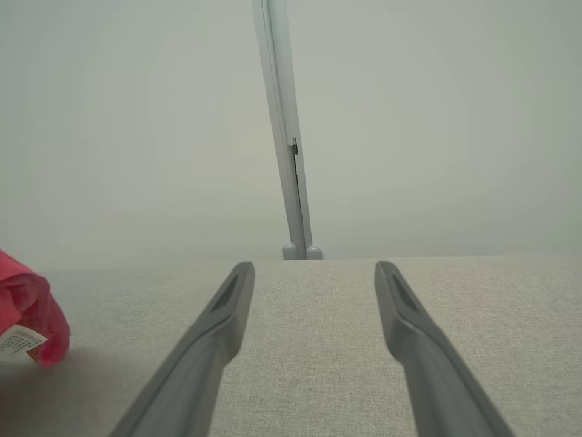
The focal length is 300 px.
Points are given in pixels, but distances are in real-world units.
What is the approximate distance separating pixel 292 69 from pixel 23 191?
2.807ft

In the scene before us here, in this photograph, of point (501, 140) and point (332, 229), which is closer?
point (501, 140)

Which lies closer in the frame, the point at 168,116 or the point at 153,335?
the point at 153,335

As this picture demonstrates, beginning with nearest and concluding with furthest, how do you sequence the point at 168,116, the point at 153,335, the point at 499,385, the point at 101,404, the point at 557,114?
1. the point at 499,385
2. the point at 101,404
3. the point at 153,335
4. the point at 557,114
5. the point at 168,116

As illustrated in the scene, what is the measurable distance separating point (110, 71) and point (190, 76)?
193mm

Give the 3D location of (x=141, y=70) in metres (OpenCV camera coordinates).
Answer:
(-0.326, -0.322, 0.693)

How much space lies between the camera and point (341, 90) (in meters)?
0.610

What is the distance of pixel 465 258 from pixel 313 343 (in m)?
0.269

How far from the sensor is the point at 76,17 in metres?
0.678

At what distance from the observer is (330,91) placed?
615 millimetres

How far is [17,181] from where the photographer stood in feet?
2.913

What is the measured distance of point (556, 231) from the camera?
0.610 m

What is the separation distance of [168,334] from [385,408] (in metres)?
0.232

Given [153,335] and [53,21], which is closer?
[153,335]

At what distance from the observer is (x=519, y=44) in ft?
1.676

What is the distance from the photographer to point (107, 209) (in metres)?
0.863

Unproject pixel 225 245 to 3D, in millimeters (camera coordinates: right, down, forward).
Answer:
(-181, 75, 831)

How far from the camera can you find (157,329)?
0.332 metres

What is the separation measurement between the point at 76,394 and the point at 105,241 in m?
0.747

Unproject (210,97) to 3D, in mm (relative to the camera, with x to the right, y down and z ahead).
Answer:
(-176, -262, 685)

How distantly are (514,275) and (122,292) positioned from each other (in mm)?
528

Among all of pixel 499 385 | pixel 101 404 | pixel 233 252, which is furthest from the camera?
pixel 233 252

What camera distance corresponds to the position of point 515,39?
1.672 ft
